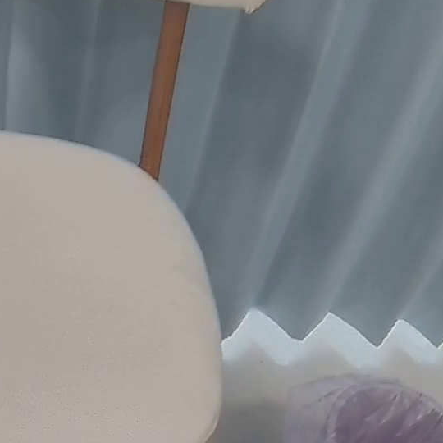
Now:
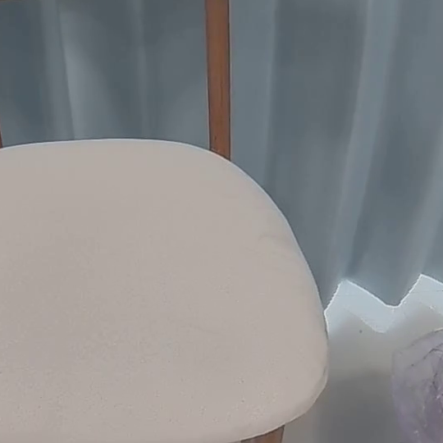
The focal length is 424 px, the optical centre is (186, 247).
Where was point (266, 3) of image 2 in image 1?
[223, 29]
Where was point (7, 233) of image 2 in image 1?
out of view
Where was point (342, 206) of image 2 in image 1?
[261, 239]
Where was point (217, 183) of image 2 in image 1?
[140, 204]
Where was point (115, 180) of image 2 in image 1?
[37, 184]
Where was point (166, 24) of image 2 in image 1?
[121, 29]
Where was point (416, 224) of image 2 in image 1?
[329, 266]
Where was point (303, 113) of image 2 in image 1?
[238, 143]
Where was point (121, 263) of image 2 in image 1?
[27, 276]
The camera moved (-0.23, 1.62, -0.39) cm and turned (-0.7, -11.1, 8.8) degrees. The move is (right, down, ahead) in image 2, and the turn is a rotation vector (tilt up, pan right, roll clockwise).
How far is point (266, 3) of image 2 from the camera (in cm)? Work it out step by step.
Same point in image 1: (223, 29)
Lens distortion: too large to triangulate
Depth ~ 57.1 cm
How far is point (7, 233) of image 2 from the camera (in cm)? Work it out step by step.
Same point in image 1: out of view, so can't triangulate
Depth ~ 32.1 cm
